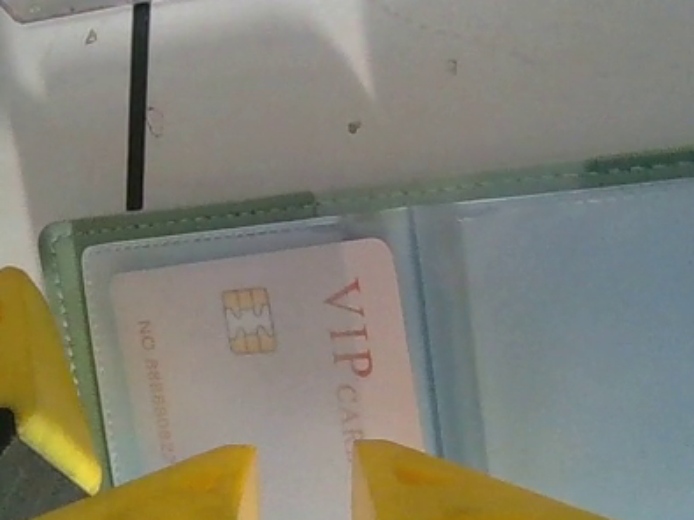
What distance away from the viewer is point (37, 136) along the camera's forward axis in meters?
0.140

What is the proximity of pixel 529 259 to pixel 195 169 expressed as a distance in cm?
6.2

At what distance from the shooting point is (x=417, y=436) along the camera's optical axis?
11.5 cm

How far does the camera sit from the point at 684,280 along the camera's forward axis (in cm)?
10.5

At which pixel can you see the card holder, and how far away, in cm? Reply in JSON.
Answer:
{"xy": [605, 306], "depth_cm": 10.9}

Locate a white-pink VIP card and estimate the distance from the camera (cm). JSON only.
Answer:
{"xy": [253, 341], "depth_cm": 12.3}

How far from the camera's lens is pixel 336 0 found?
0.383 ft

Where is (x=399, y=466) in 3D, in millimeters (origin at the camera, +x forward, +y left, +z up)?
(83, -6, -24)

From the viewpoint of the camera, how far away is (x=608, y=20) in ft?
0.344

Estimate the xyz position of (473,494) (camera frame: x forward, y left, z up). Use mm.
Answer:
(76, -13, -25)

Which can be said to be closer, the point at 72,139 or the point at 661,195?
the point at 661,195

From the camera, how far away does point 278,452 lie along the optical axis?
0.123 metres

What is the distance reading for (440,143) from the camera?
0.115 metres

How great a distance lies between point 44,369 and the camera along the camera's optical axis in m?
0.107

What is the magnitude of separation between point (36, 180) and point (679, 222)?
0.121 metres

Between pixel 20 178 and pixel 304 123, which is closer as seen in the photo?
pixel 304 123

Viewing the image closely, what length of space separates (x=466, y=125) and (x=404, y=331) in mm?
35
